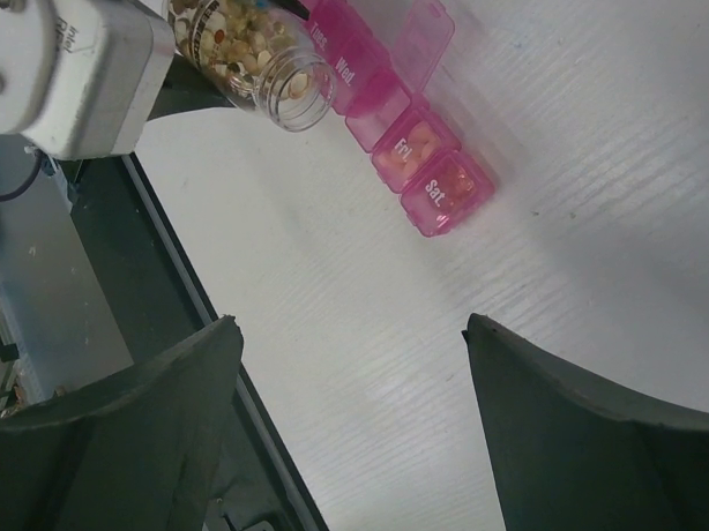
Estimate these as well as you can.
Does the gap between the lens and the strip at <409, 129> exceed 10 centimeters? Answer: Yes
Depth order question: does pixel <455, 520> come after pixel <637, 222> going away from the camera? Answer: Yes
Between pixel <455, 520> and the bottle at <259, 50>, what's the distance, in centimeters? Just the number. Answer: 27.6
